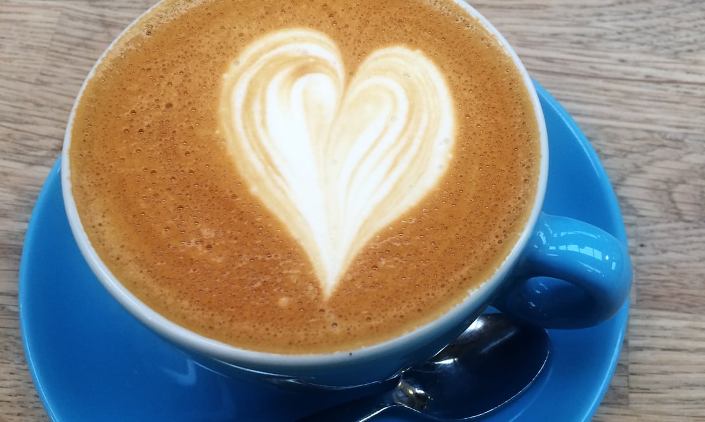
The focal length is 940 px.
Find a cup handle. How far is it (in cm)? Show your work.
Position in the image: (568, 276)
Edges: (494, 304), (627, 252)
Size in pixels = √((627 - 494)² + (304 - 252)²) = 143 px
Physical size ≈ 3.1 cm
Depth = focal length · physical size / size in pixels = 940 · 3.1 / 143 = 20.4 cm
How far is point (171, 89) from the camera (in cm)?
22.1
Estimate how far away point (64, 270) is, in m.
0.242
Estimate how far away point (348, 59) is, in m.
0.229
